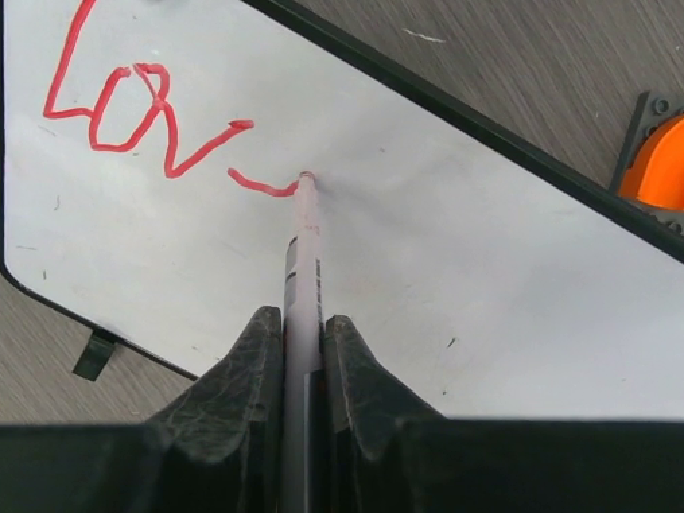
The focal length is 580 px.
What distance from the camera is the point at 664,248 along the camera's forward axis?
0.169m

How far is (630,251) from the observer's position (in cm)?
17.2

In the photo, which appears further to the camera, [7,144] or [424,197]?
[7,144]

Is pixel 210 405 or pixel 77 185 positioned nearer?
pixel 210 405

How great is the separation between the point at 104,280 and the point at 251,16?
0.506 feet

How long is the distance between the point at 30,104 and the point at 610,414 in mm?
241

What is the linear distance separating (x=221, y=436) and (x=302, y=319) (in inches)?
2.51

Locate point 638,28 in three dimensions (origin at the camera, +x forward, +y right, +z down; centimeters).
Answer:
(34.8, 17.4, -13.4)

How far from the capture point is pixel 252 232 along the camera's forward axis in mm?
208

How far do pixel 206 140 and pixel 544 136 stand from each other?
9.08 inches

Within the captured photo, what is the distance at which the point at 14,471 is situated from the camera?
31 millimetres

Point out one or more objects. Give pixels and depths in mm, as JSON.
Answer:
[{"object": "marker", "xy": [303, 241], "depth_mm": 159}]

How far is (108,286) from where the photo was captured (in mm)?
259

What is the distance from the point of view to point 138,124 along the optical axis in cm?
18.7

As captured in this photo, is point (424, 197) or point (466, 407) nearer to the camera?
point (424, 197)

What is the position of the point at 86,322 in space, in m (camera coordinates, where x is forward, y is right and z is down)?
(0.295, -0.132, 0.034)

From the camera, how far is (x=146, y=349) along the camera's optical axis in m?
0.291

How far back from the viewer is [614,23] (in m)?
0.346
